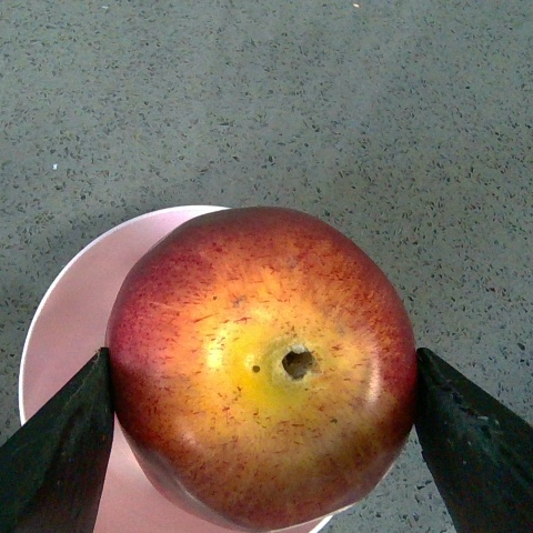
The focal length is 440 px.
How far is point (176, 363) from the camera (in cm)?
8.5
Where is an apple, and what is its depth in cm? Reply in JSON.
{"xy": [259, 339], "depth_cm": 8.4}
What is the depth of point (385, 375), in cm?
8.7
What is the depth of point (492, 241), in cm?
23.0
